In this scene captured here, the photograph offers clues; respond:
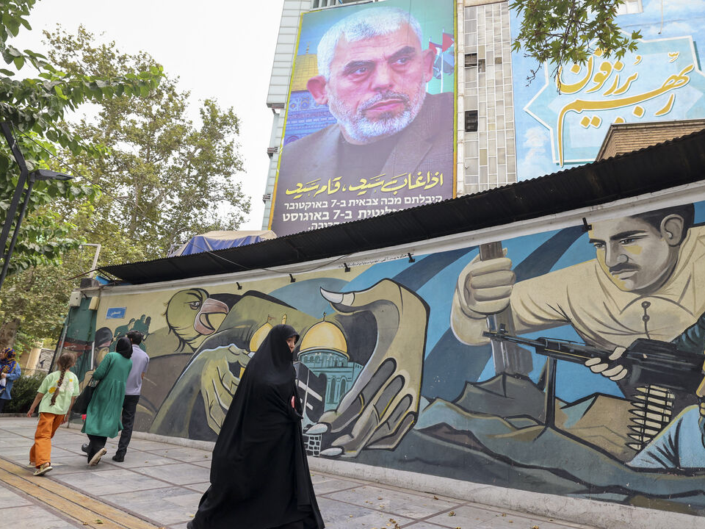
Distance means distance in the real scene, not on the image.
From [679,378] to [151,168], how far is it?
815 inches

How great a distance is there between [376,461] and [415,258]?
289 cm

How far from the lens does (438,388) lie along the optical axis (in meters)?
5.96

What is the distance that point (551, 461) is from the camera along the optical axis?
4.81 meters

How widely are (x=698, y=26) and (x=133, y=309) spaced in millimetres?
19928

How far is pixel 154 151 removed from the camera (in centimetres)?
2180

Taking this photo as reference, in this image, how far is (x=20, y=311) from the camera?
617 inches

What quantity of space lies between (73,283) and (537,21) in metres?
17.7

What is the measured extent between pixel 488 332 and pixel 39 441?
5.65 m

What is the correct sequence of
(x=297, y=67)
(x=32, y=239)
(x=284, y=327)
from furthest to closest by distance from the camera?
(x=297, y=67) > (x=32, y=239) > (x=284, y=327)

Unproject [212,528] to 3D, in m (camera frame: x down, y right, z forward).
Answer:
(2.10, -1.11, 3.71)

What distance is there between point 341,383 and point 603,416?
3.68m

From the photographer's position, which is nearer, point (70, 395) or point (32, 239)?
point (70, 395)

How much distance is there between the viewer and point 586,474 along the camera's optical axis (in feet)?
15.0

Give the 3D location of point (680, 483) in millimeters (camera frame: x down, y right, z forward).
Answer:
(1973, 2963, 4065)

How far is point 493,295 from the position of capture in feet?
19.1

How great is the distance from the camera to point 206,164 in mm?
23389

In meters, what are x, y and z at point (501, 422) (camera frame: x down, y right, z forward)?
(1.82, 1.73, 5.28)

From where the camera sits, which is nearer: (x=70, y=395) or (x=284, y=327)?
(x=284, y=327)

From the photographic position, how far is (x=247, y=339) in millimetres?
8595

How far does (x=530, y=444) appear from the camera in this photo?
16.4 feet

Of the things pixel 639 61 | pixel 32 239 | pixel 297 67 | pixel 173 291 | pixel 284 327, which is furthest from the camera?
pixel 297 67

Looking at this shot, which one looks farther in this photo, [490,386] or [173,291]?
[173,291]
